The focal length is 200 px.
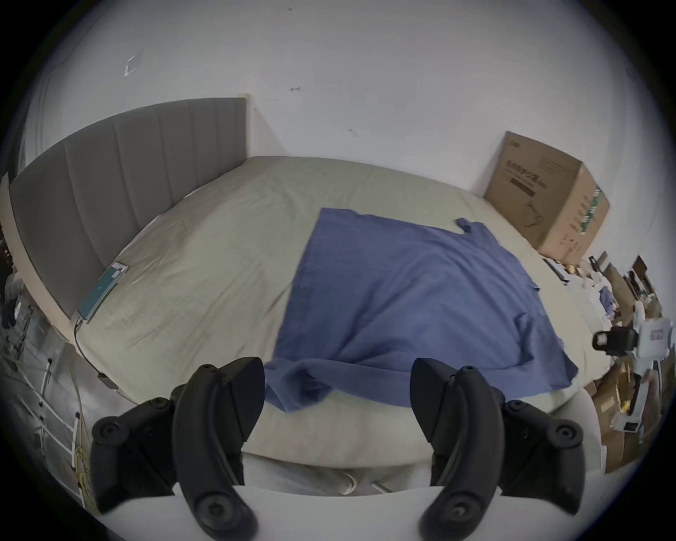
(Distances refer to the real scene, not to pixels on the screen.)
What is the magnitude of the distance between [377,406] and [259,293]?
230 mm

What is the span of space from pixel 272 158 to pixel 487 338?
1.142 metres

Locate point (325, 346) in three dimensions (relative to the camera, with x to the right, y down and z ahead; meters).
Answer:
(-0.016, 0.094, 0.239)

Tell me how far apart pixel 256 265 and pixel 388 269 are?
238mm

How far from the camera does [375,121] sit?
845mm

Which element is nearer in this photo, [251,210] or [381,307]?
[381,307]

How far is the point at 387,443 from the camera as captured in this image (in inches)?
6.53

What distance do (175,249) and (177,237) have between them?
0.054 m

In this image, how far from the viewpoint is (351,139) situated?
0.925 metres

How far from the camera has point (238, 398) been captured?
2.78 inches

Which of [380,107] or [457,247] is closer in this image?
[457,247]

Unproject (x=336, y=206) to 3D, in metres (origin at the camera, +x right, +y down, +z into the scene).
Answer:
(-0.005, -0.178, 0.534)

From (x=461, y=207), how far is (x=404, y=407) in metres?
0.823

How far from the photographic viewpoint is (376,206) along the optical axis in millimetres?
575

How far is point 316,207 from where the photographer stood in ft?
1.696

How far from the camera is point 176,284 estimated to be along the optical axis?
0.907ft

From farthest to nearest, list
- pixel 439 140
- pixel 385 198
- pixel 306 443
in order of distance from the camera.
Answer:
1. pixel 439 140
2. pixel 385 198
3. pixel 306 443

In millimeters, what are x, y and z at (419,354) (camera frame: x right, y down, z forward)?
(108, 112, 241)

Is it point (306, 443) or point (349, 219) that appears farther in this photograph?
point (349, 219)

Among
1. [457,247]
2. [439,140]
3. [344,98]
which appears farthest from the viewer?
[439,140]

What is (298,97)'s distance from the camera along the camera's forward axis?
768 mm

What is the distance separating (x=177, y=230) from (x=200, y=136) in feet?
1.416

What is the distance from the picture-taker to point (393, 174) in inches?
35.45
